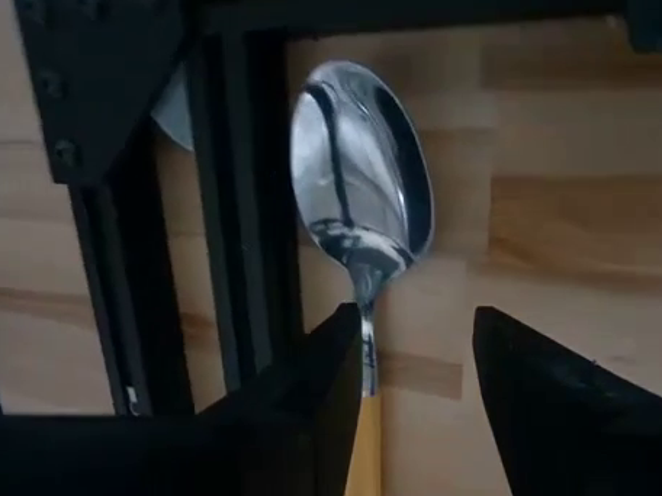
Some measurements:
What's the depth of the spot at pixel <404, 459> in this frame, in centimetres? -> 15.8 cm
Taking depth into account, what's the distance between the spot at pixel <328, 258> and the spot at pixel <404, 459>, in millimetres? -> 74 mm
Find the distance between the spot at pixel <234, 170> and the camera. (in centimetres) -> 14.0 cm
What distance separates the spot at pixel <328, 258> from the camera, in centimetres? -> 15.0 cm
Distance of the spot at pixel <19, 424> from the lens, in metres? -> 0.038 m
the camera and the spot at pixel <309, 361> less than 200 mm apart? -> yes
